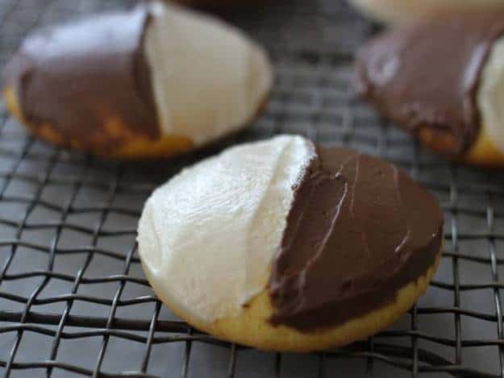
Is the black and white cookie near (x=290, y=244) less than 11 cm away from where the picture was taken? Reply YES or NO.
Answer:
NO
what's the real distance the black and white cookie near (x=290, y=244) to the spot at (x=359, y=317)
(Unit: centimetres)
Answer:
About 2.2 cm.
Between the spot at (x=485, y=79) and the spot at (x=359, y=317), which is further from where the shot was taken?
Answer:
I'd go with the spot at (x=485, y=79).
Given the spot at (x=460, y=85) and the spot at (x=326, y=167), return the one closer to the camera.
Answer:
Looks like the spot at (x=326, y=167).
